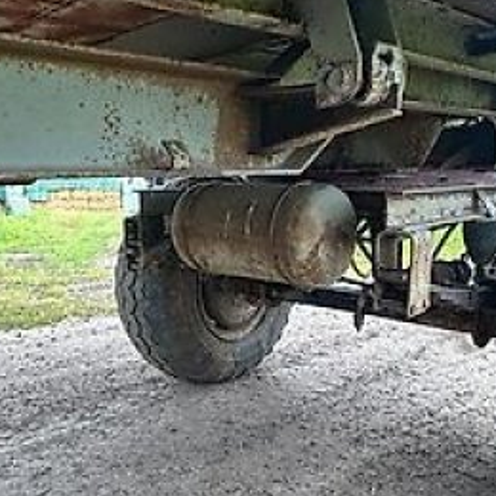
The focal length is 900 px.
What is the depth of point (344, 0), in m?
1.884
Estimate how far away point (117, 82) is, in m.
1.954
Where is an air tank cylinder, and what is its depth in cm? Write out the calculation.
Position in the image: (266, 231)
Edge pixels: (172, 224), (353, 237)
Size in the image = √((353 - 172)² + (237 - 224)²) = 181 px
True size ≈ 51.1 cm
Depth = focal length · true size / size in the image = 900 · 51.1 / 181 = 254.1 cm
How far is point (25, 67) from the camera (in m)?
1.772
